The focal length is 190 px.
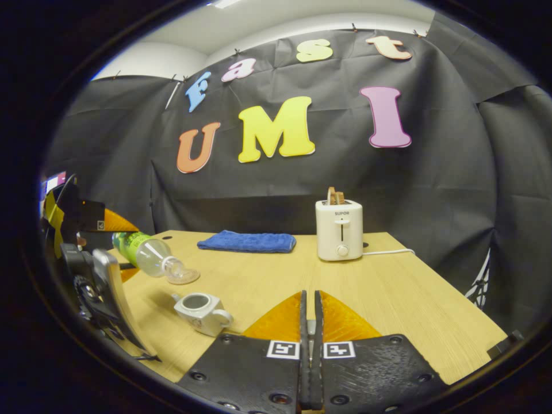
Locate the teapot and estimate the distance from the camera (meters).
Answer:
(200, 311), 0.185 meters

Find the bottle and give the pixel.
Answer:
(145, 253)

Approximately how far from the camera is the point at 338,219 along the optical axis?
42.6cm

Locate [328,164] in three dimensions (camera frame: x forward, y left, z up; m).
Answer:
(0.635, -0.186, 0.180)

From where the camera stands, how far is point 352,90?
0.56 m

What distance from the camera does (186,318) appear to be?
0.18 m

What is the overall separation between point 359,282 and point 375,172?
44.3cm

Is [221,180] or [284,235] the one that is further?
[221,180]

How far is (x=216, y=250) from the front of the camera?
23.66 inches

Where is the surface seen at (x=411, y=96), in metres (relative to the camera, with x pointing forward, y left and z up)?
(0.433, -0.484, 0.505)

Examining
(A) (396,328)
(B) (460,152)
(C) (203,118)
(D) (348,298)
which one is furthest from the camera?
(C) (203,118)

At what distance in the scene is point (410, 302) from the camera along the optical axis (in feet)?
0.66

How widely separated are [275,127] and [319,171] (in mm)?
297

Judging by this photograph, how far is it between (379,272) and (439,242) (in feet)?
1.28

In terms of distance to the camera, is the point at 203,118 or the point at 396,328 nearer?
the point at 396,328

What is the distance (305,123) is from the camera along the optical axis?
65.7cm

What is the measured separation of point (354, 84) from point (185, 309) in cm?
92.2

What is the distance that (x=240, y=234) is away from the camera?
719mm

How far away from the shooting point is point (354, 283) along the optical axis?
0.32 meters

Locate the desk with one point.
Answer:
[393,288]
